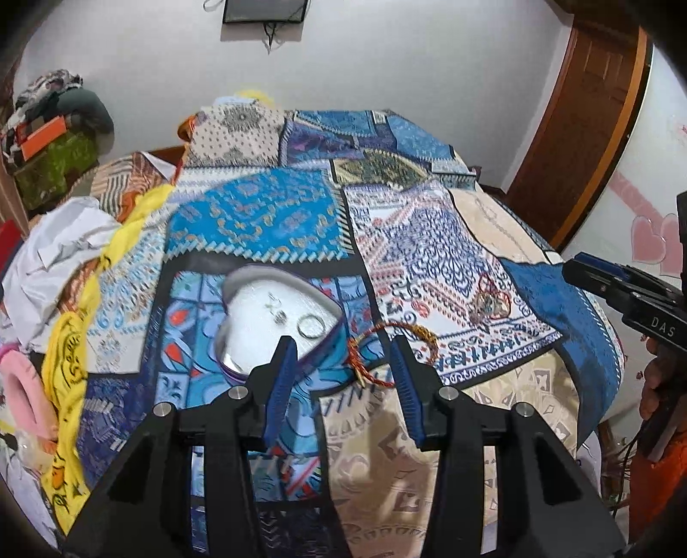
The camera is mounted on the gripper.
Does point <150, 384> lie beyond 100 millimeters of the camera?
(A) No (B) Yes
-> (B)
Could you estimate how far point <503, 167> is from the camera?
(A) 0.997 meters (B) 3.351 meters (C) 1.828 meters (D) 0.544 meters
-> (C)
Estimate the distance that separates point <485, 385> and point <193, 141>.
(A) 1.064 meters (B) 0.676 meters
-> (B)
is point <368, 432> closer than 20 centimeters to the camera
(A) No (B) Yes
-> (B)
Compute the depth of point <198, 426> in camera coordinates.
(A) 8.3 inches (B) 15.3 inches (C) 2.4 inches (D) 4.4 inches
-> (C)
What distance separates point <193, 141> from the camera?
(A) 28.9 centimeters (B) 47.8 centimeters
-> (B)
